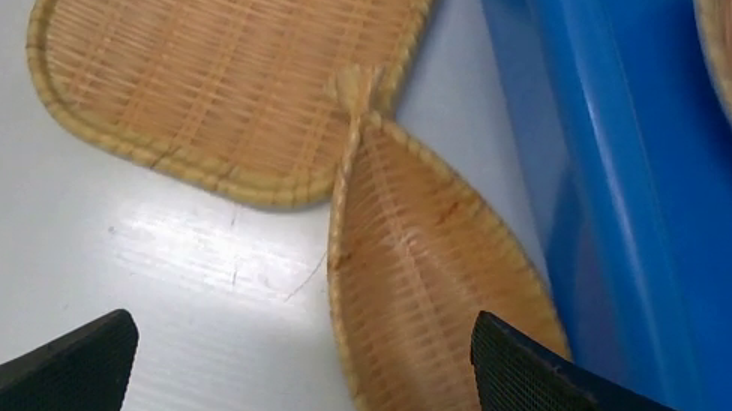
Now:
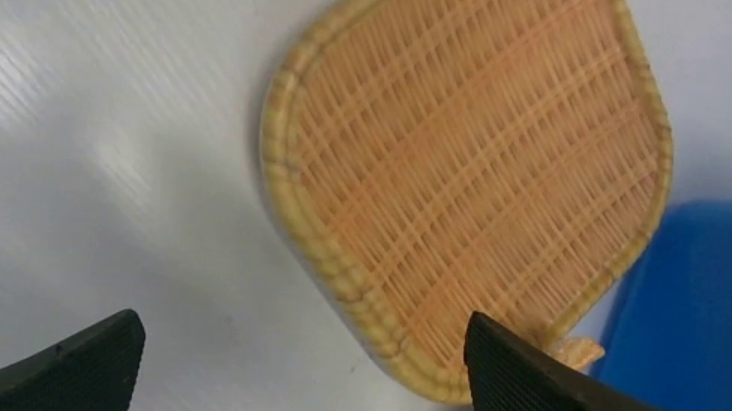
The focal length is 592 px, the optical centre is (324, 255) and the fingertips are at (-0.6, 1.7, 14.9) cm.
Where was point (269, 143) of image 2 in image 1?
[42, 96]
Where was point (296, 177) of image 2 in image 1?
[74, 107]
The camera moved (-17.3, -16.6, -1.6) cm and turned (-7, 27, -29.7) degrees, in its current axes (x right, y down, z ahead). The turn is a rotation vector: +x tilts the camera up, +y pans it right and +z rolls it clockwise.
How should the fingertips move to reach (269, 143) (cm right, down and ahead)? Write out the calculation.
Same point in image 1: (42, 96)
Lens distortion: small
Corrected for the turn = (42, 96) rotated by (7, -27, 29.7) degrees = (-236, -344)
Shift in x = -236 - 269 = -505 px
Pixels from centre = -236 - 324 = -560 px
Depth = (focal length * move right - pixels from centre * move ahead) / shift = (592 * (-17.3) - (-560) * (-1.6)) / (-505) = (-10241.6 - 896) / (-505) = -11137.6 / (-505) = 22.1 cm
Right of the camera = (x - centre x) * depth / focal length = (269 - 324) * 22.1 / 592 = -2.1 cm
Down from the camera = (y - centre y) * depth / focal length = (143 - 255) * 22.1 / 592 = -4.2 cm
From the fingertips = (right, down, depth) - fingertips = (-2.1, -4.2, 22.1) - (-0.6, 1.7, 14.9) = (-1.5, -5.9, 7.2) cm
Between the fingers? no
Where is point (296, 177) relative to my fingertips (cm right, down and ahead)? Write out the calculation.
Same point in image 1: (74, 107)
Lens distortion: small
Corrected for the turn = (74, 107) rotated by (7, -27, 29.7) degrees = (-189, -288)
Shift in x = -189 - 296 = -485 px
Pixels from centre = -189 - 324 = -513 px
Depth = (focal length * move right - pixels from centre * move ahead) / shift = (592 * (-17.3) - (-513) * (-1.6)) / (-485) = (-10241.6 - 820.8) / (-485) = -11062.4 / (-485) = 22.8 cm
Right of the camera = (x - centre x) * depth / focal length = (296 - 324) * 22.8 / 592 = -1.1 cm
Down from the camera = (y - centre y) * depth / focal length = (177 - 255) * 22.8 / 592 = -3.0 cm
From the fingertips = (right, down, depth) - fingertips = (-1.1, -3.0, 22.8) - (-0.6, 1.7, 14.9) = (-0.5, -4.7, 7.9) cm
Between the fingers? no
